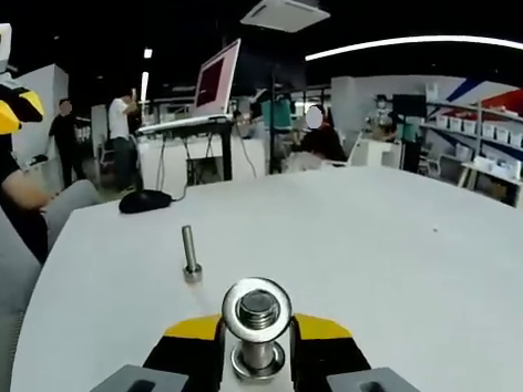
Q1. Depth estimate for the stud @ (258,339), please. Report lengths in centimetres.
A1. 10.1 cm

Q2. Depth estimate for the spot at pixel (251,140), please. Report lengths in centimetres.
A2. 226.3 cm

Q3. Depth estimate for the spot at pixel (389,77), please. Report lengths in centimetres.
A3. 428.8 cm

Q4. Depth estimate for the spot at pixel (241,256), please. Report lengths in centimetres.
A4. 26.7 cm

